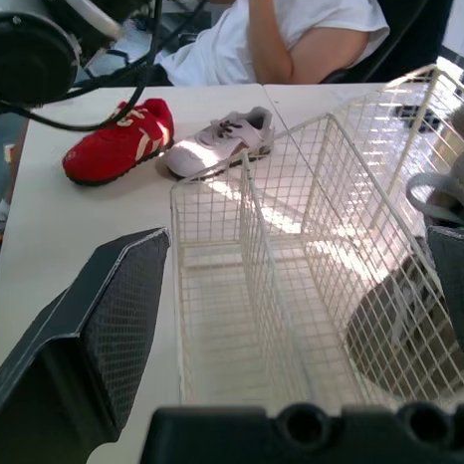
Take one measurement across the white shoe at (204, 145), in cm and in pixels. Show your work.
Real size: about 15.7 cm
Endpoints: (164, 161), (272, 121)
Apparent size = sqrt((272 - 164)^2 + (161 - 121)^2) = 115 px
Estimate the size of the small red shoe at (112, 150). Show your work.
Real size: about 15.5 cm
Endpoints: (69, 177), (171, 115)
Apparent size = sqrt((171 - 69)^2 + (177 - 115)^2) = 119 px
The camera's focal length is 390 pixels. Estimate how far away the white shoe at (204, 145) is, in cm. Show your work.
Depth = focal length * real size / apparent size = 390 * 15.7 / 115 = 53.2 cm
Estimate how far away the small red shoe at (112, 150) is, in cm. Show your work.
Depth = focal length * real size / apparent size = 390 * 15.5 / 119 = 50.8 cm
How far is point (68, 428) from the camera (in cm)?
6.1
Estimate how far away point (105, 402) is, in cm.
6.6
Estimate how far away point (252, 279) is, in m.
0.407
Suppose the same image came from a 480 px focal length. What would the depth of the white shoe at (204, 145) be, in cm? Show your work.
Depth = focal length * real size / apparent size = 480 * 15.7 / 115 = 65.5 cm
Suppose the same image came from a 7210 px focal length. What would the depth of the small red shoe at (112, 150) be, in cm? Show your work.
Depth = focal length * real size / apparent size = 7210 * 15.5 / 119 = 939.1 cm
